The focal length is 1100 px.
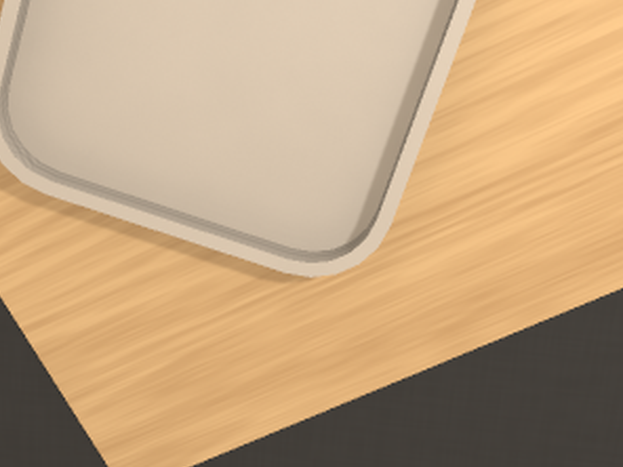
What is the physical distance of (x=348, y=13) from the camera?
0.29 metres

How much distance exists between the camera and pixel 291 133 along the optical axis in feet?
0.98

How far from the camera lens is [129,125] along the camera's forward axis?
30.1 centimetres

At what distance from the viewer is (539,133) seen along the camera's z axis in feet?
0.97

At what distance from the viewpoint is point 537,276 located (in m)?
0.31
